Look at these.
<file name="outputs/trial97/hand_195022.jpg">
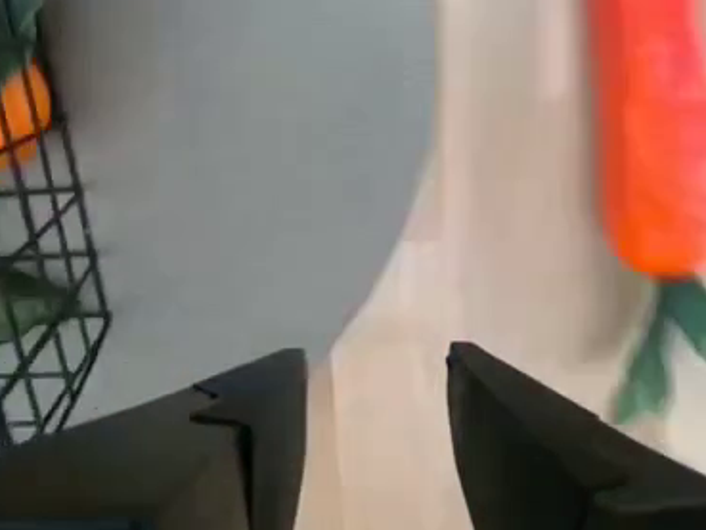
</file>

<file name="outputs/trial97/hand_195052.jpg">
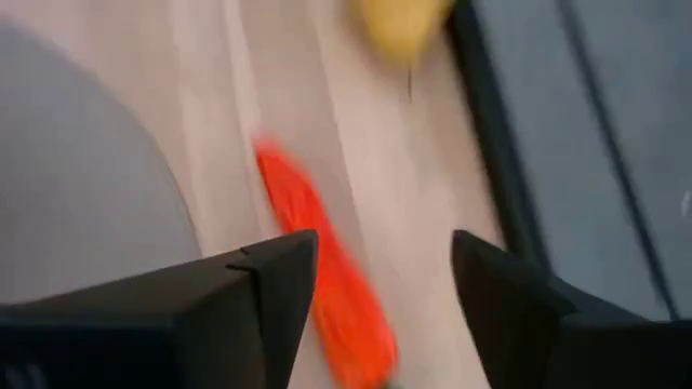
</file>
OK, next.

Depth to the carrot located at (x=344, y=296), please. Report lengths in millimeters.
About 168 mm from the camera.
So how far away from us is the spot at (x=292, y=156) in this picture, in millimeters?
185 mm or so.
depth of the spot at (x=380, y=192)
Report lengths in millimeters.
Roughly 191 mm.
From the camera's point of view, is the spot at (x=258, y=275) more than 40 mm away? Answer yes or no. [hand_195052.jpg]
yes
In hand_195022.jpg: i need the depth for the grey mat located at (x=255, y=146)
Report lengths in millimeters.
I'd say 190 mm.
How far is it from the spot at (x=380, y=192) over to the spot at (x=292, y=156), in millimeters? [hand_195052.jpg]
My estimate is 51 mm.
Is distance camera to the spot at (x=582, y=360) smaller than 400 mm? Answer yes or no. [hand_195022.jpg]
yes
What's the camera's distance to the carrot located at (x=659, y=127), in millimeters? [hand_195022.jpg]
It's about 176 mm away.
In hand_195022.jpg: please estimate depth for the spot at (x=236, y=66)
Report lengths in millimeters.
I'd say 184 mm.
